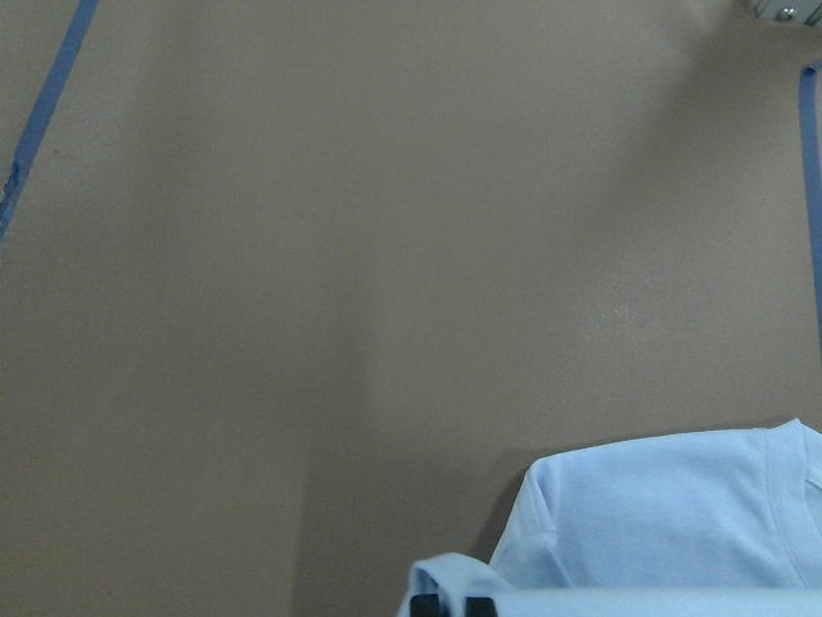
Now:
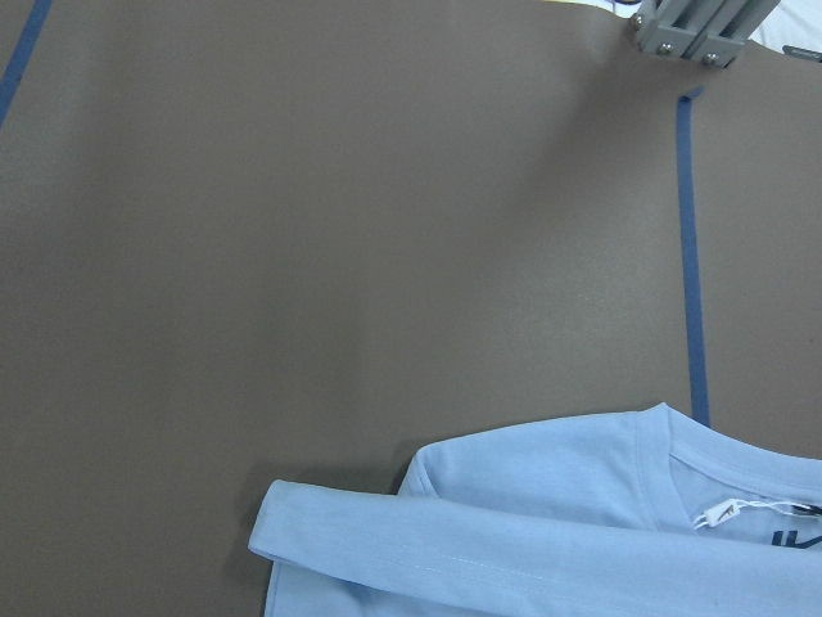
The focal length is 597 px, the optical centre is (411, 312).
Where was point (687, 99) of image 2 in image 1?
[812, 71]
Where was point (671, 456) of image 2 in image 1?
[807, 482]
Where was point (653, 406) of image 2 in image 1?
[784, 423]
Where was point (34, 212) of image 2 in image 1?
[92, 192]
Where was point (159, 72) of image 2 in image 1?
[226, 41]
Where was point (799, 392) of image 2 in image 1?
out of view
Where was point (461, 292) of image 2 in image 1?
[560, 286]
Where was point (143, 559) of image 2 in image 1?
[208, 582]
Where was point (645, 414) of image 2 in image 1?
[776, 432]
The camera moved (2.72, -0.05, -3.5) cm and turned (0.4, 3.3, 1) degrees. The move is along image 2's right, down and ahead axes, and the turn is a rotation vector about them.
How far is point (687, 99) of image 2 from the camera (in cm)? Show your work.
Same point in image 1: (812, 71)
Lens distortion: small
With the camera's turn undone = (812, 71) rotated by (-0.4, -3.3, -1) degrees = (759, 78)
Shift in x = 759 - 687 = 72 px
Pixels from centre = 759 - 411 = 348 px
Depth = (focal length × move right - pixels from centre × move ahead) / shift = (597 × 2.72 - 348 × (-3.5)) / 72 = (1623.84 - (-1218)) / 72 = 2841.84 / 72 = 39.5 cm
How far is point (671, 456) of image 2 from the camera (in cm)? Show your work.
Same point in image 1: (807, 482)
Lens distortion: small
With the camera's turn undone = (807, 482) rotated by (-0.4, -3.3, -1) degrees = (763, 474)
Shift in x = 763 - 671 = 92 px
Pixels from centre = 763 - 411 = 352 px
Depth = (focal length × move right - pixels from centre × move ahead) / shift = (597 × 2.72 - 352 × (-3.5)) / 92 = (1623.84 - (-1232)) / 92 = 2855.84 / 92 = 31.0 cm
